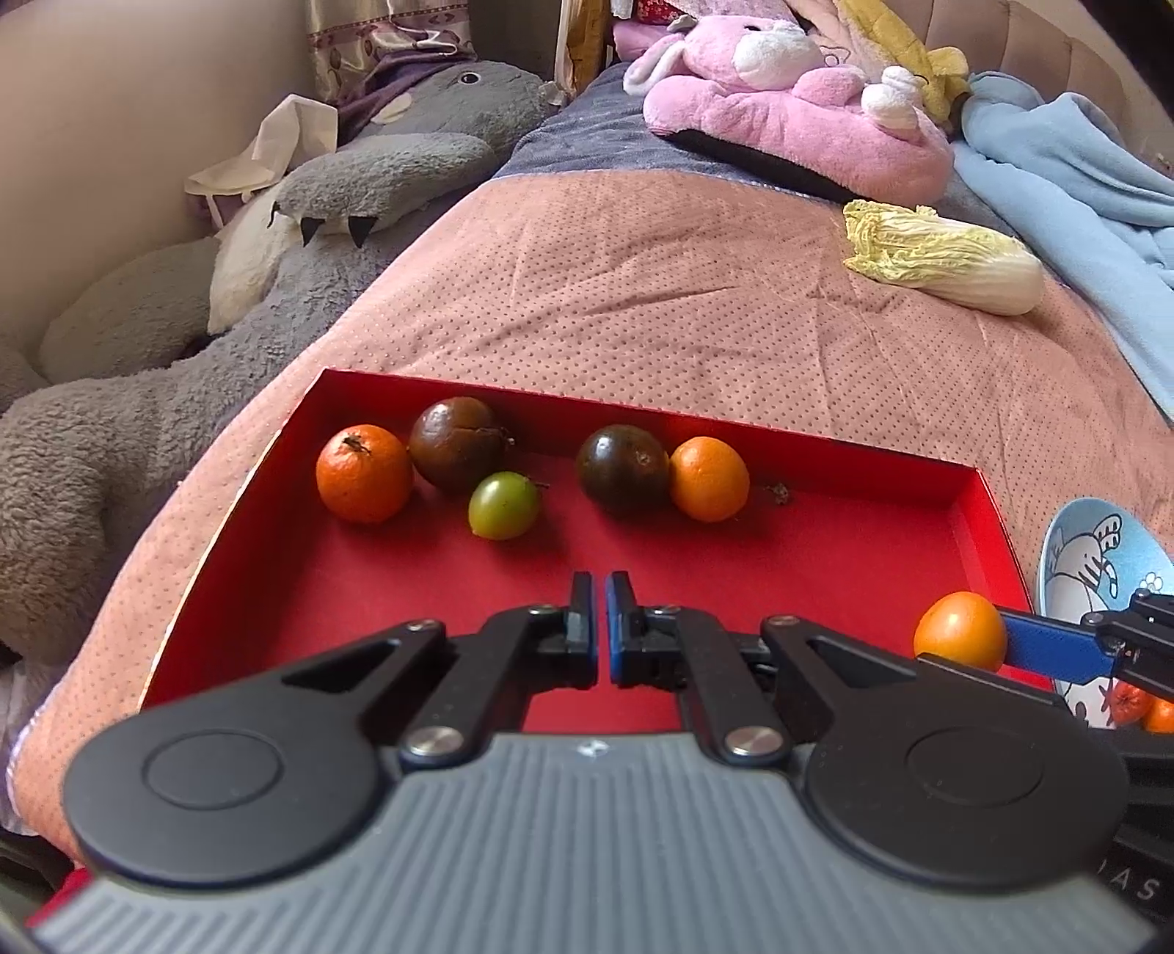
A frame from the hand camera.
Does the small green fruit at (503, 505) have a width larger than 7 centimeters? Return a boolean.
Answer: False
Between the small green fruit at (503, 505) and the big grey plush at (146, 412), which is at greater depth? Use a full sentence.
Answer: For the small green fruit at (503, 505) versus the big grey plush at (146, 412), the deeper object is the big grey plush.
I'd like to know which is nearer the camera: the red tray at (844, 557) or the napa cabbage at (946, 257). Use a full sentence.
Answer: In the depth comparison of the red tray at (844, 557) and the napa cabbage at (946, 257), the closer one is the red tray.
